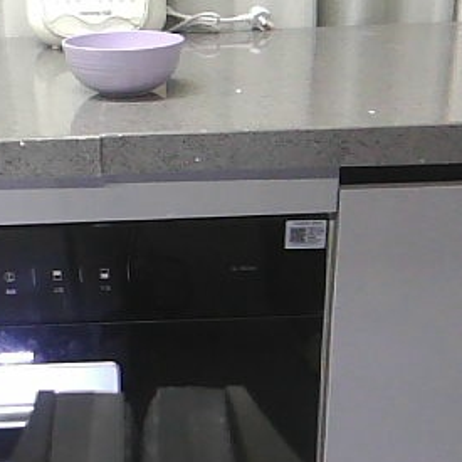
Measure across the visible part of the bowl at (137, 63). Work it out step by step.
Actual size: about 11.7 cm
Opposite edges: (68, 63), (177, 63)
Size in the image = 177 - 68 = 109 px
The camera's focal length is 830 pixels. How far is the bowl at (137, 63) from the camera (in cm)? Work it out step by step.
Distance from the camera = focal length * actual size / size in the image = 830 * 11.7 / 109 = 89.1 cm
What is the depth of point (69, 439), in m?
0.10
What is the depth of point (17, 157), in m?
0.77
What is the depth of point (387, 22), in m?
1.42
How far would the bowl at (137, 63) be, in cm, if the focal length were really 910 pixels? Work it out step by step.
Distance from the camera = focal length * actual size / size in the image = 910 * 11.7 / 109 = 97.7 cm
